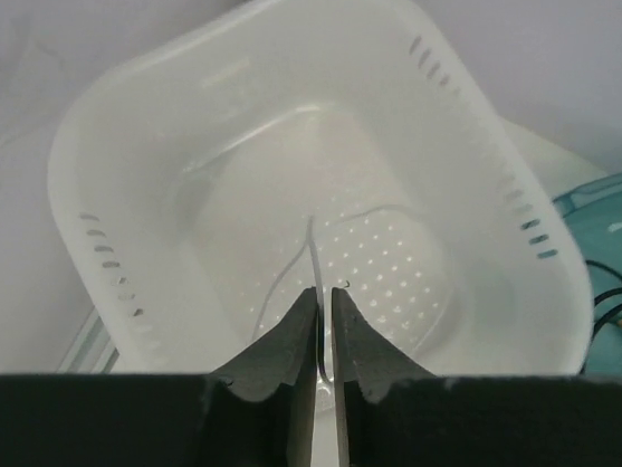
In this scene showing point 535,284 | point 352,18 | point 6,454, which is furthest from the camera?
point 352,18

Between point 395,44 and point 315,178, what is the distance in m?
0.15

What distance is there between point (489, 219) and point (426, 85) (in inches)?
4.59

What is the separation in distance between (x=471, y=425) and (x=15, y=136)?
0.31m

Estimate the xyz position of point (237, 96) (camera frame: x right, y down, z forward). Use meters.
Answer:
(-0.064, -0.120, 0.390)

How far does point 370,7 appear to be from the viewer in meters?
0.32

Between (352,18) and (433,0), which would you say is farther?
(433,0)

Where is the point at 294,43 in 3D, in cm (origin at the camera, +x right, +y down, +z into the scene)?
(-1.3, -15.4, 35.9)

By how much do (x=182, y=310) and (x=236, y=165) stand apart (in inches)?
6.15

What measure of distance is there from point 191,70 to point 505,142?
23.5 cm

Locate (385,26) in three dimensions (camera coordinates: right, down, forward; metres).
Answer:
(0.056, -0.154, 0.328)

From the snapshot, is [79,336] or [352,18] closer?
[352,18]

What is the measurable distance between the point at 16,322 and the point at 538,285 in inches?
15.85

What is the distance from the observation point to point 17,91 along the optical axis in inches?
9.86

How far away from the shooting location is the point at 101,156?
314 mm

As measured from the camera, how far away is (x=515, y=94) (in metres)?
0.42

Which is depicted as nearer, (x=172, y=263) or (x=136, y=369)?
(x=136, y=369)

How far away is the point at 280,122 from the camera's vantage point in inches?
17.53

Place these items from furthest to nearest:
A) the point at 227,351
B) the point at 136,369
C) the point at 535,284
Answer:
the point at 227,351
the point at 535,284
the point at 136,369

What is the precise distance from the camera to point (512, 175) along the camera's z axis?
0.30 meters

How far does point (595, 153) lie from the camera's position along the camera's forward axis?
0.44 metres

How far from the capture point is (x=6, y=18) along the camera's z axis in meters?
0.23

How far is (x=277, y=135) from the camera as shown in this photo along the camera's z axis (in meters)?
0.45
